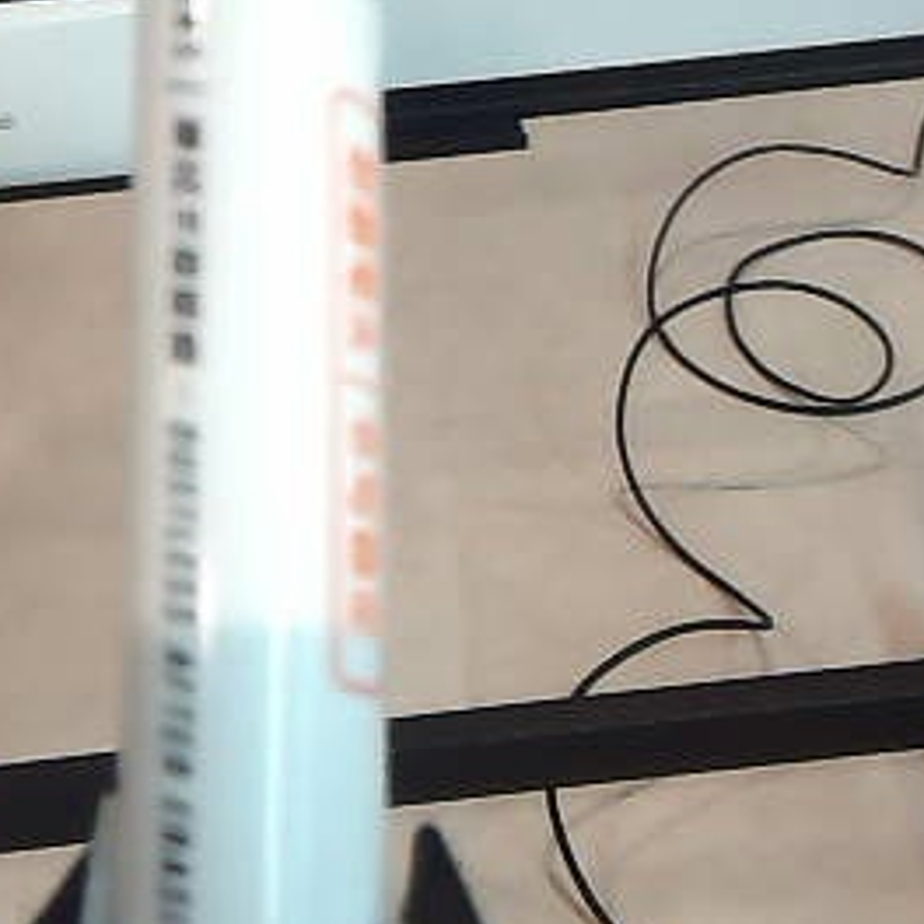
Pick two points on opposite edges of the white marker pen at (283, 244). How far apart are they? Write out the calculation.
Physical size ≈ 1.3 cm
Edges: (140, 246), (378, 244)
Apparent size = √((378 - 140)² + (246 - 244)²) = 238 px
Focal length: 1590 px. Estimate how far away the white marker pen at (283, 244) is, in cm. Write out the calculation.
Depth = focal length × physical size / apparent size = 1590 × 1.3 / 238 = 8.7 cm
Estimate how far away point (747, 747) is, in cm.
74.0
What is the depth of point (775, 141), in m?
1.694
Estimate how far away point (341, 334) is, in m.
0.086
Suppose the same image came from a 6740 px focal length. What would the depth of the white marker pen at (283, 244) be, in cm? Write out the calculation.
Depth = focal length × physical size / apparent size = 6740 × 1.3 / 238 = 36.8 cm
